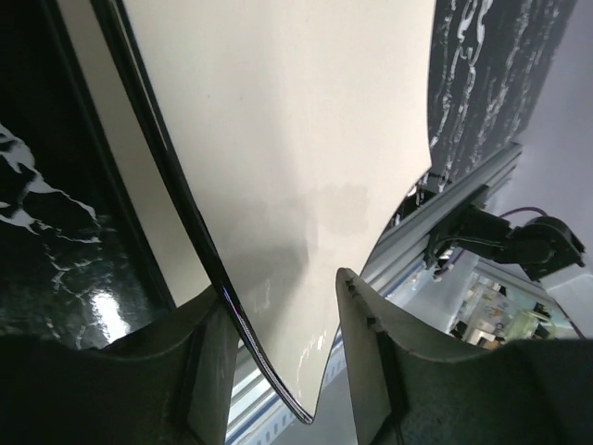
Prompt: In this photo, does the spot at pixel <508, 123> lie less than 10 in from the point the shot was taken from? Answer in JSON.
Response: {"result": false}

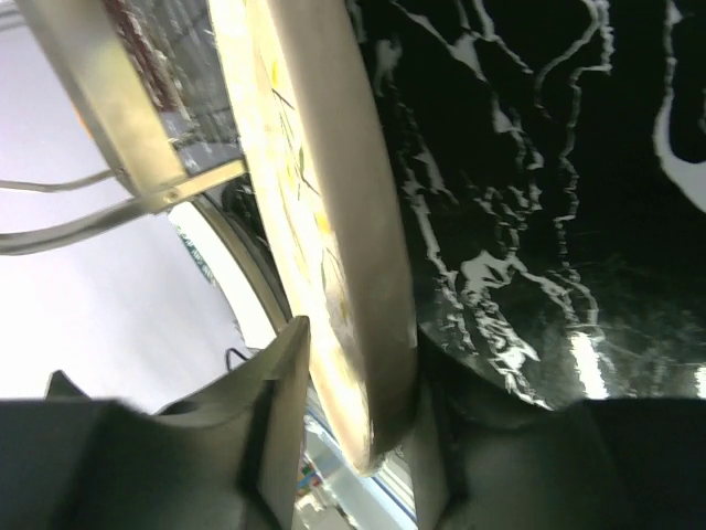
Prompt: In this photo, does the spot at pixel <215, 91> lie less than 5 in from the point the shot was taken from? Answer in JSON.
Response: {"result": false}

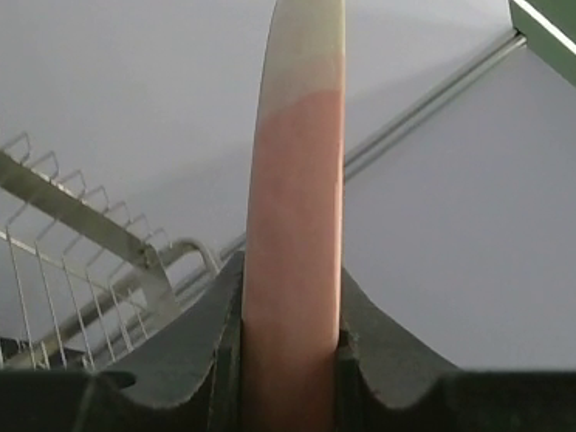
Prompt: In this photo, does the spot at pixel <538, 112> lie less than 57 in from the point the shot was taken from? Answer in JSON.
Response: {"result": true}

